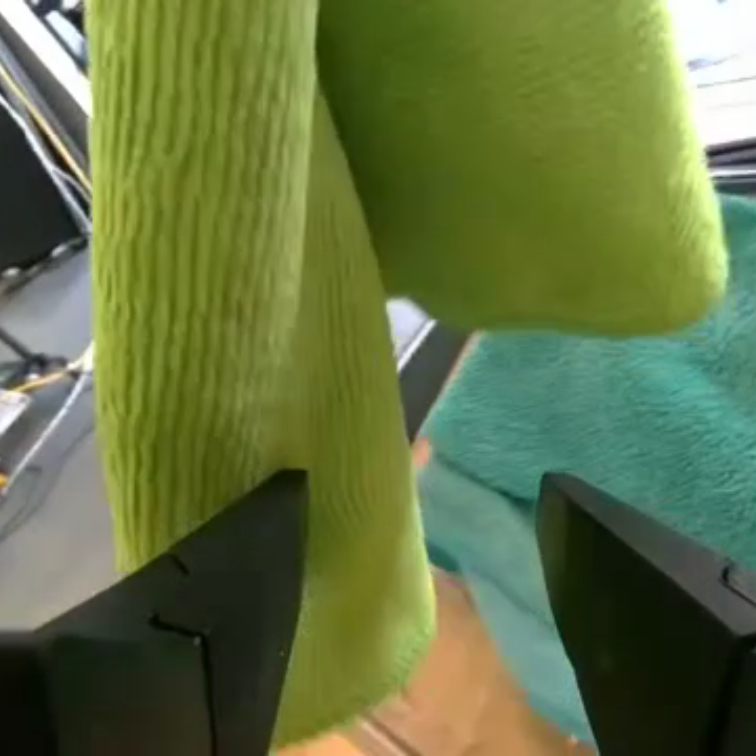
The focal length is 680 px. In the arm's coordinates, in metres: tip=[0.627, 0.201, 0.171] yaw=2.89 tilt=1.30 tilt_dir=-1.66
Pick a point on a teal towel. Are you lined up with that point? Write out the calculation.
Teal towel: at (698, 400)
Where the gripper would land, going straight down: below the picture
Error right in the picture ≈ 0.057 m
Error up in the picture ≈ 0.102 m
Picture right, in the arm's axes = (cos(yaw), sin(yaw)) = (cos(2.89), sin(2.89)) = (-0.969, 0.249)
Picture up, in the arm's axes = (-sin(yaw), cos(yaw)) = (-0.249, -0.969)
Move = error right × picture right + error up × picture up = 0.057 × (-0.969, 0.249) + 0.102 × (-0.249, -0.969) = (-0.081, -0.085) m
Target = tip + move = (0.627, 0.201) + (-0.081, -0.085) = (0.546, 0.116) m
Distance to move = √((-0.081)² + (-0.085)²) = 0.117 m
Lined up (within 0.02 m)? 0.117 ≥ 0.02, so no
